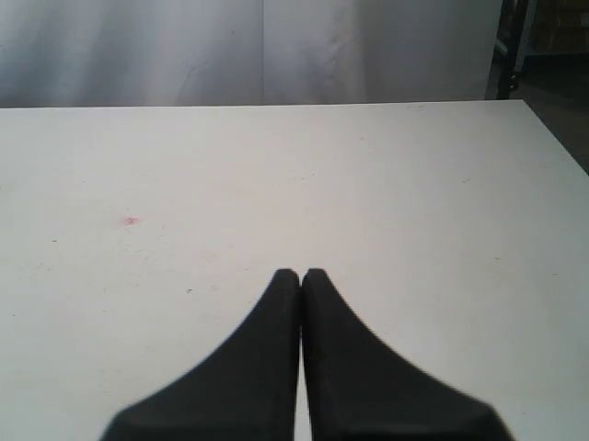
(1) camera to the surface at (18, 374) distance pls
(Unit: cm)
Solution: about 31.1 centimetres
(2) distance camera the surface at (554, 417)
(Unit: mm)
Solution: about 274 millimetres
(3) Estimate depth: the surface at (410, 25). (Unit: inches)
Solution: about 30.9 inches
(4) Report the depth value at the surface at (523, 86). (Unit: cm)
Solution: about 267.3 centimetres
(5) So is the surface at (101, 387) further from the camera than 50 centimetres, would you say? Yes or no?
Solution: no
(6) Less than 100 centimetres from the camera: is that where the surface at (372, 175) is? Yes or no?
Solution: yes
